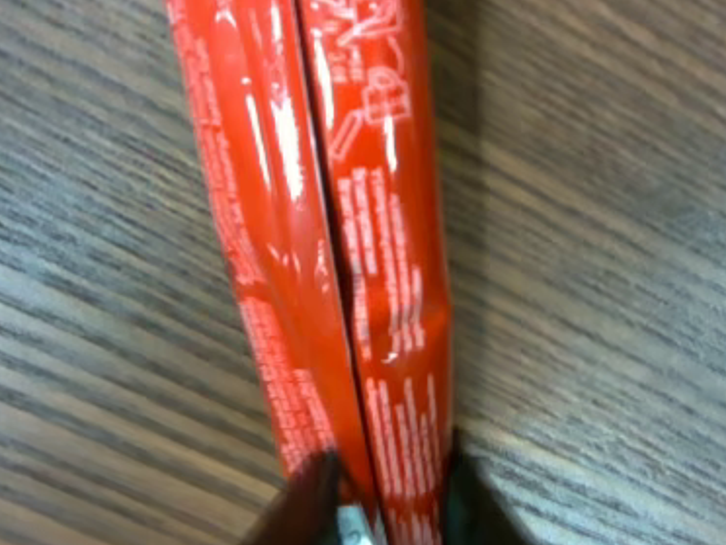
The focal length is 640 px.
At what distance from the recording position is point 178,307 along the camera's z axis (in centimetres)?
9.1

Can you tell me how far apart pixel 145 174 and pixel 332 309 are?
3.3 cm

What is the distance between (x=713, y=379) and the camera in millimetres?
87

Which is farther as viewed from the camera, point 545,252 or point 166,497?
point 166,497

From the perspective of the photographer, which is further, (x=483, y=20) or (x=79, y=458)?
(x=79, y=458)

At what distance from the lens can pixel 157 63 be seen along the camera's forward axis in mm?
79

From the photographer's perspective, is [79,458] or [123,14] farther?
[79,458]

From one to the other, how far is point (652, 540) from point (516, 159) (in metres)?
0.06

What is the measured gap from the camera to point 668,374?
0.09 meters

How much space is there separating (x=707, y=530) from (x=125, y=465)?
91 mm

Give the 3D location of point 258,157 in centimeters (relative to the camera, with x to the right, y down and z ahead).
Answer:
(-1.1, -1.2, 6.7)

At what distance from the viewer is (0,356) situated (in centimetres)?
9.7

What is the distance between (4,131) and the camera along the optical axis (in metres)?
0.08

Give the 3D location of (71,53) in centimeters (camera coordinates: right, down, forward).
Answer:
(-3.7, -2.8, 8.0)

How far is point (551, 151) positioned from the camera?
0.256ft

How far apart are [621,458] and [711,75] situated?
0.06 metres

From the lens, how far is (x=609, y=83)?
0.07 meters

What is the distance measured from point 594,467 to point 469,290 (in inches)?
1.36

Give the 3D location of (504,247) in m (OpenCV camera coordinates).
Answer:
(0.019, -0.003, 0.083)

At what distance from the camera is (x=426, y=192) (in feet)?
0.23

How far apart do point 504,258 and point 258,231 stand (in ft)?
0.11
